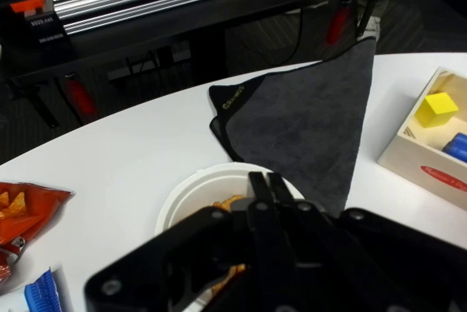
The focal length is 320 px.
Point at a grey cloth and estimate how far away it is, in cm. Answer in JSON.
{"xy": [286, 126], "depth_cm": 42.6}
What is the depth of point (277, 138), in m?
0.418
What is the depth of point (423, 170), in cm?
35.6
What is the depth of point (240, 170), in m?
0.338
